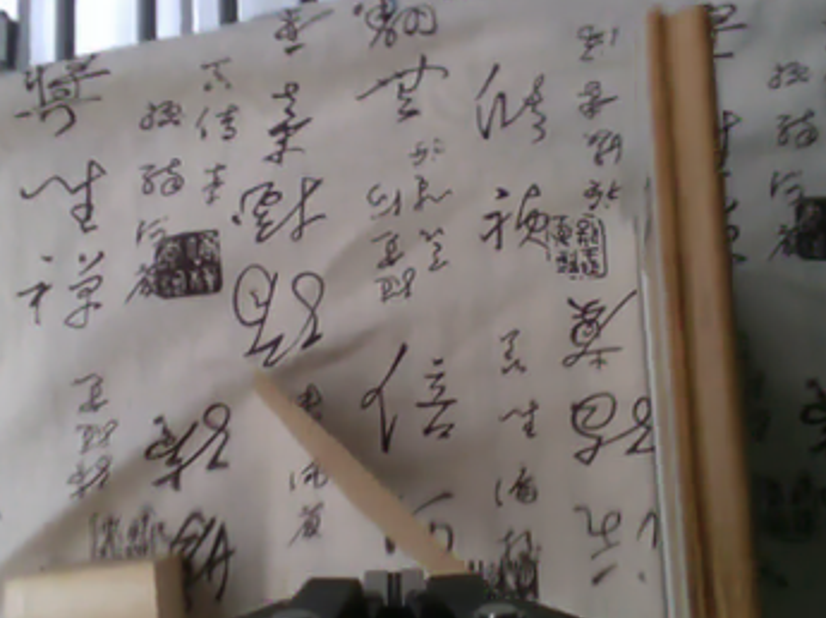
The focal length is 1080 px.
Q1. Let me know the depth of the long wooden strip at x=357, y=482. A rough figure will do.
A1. 466 millimeters

